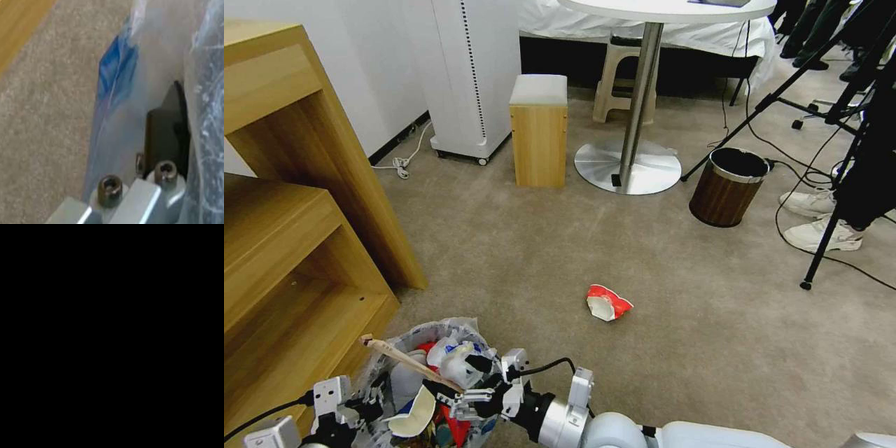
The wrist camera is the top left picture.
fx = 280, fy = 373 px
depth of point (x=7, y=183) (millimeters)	403
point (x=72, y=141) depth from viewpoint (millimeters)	427
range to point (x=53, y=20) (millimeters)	502
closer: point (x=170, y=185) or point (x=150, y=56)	point (x=170, y=185)
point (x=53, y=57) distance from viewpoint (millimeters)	476
